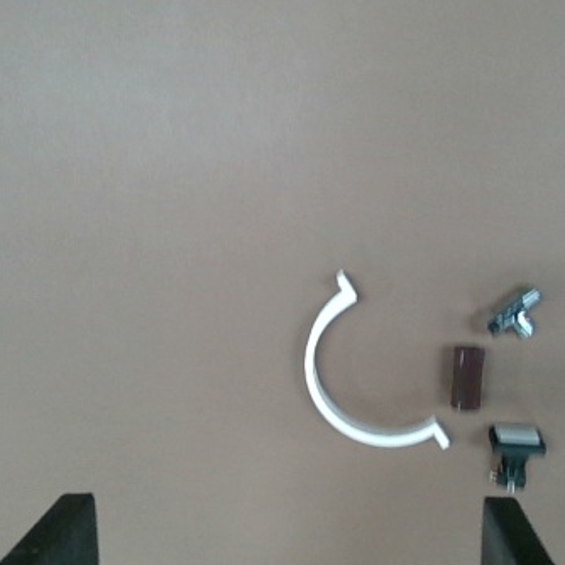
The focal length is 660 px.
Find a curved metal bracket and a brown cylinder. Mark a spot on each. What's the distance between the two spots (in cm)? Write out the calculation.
Curved metal bracket: at (383, 438), depth: about 65.1 cm
Brown cylinder: at (466, 398), depth: about 63.3 cm
Offset in the image plane: about 9.0 cm
Depth offset = 65.1 - 63.3 = 1.8 cm
Straight-line distance = sqrt(offset in the image plane^2 + depth offset^2) = sqrt(9.0^2 + 1.8^2) = 9.2 cm
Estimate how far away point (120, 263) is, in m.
0.657
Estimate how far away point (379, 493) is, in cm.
68.3
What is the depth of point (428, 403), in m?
0.663
